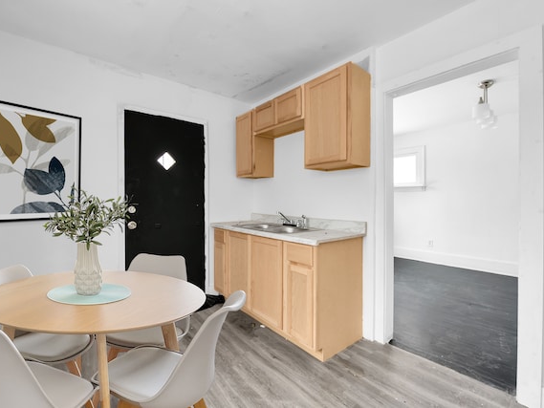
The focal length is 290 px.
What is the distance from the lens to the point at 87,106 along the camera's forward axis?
2548mm

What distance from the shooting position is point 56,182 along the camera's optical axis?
2.35m

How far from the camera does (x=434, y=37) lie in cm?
214

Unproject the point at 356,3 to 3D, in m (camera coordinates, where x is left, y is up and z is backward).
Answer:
(-0.56, 1.34, -1.93)

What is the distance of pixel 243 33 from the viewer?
7.35 ft

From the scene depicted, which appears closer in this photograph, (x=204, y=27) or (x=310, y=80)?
(x=204, y=27)

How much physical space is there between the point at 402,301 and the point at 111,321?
127 inches

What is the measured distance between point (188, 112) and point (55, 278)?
7.27ft

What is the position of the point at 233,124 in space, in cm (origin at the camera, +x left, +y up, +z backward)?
(50, 102, -366)

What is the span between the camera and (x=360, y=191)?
260cm

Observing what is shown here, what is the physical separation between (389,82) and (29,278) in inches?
114

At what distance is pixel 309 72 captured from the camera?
294 cm

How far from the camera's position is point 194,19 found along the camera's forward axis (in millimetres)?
2051

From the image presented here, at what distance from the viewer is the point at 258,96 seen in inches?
141

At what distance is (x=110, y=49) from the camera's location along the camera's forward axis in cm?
244

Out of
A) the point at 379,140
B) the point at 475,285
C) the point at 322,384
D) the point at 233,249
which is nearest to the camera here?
the point at 322,384

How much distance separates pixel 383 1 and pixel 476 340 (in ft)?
8.90

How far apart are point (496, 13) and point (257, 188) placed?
2.71 metres

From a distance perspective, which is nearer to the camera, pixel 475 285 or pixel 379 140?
pixel 379 140

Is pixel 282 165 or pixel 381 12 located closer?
pixel 381 12

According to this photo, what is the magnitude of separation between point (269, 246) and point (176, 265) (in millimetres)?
874

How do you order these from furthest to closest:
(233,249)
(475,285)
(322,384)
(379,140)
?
(475,285)
(233,249)
(379,140)
(322,384)

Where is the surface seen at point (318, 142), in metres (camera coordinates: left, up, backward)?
(-0.40, 0.53, -2.51)
